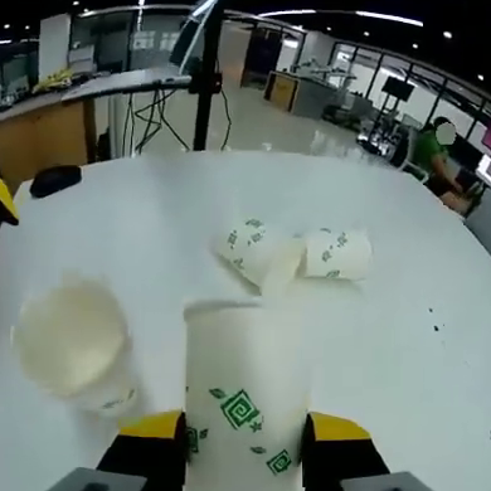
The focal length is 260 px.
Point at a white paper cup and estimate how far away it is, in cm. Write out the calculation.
Location: (338, 253)
Endpoints: (337, 277), (340, 230)
Size in the image = √((340 - 337)² + (277 - 230)²) = 47 px
Actual size ≈ 5.5 cm
Depth = focal length × actual size / size in the image = 260 × 5.5 / 47 = 30.4 cm
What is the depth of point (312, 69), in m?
3.443
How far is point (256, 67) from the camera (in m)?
4.136
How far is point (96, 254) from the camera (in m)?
0.280
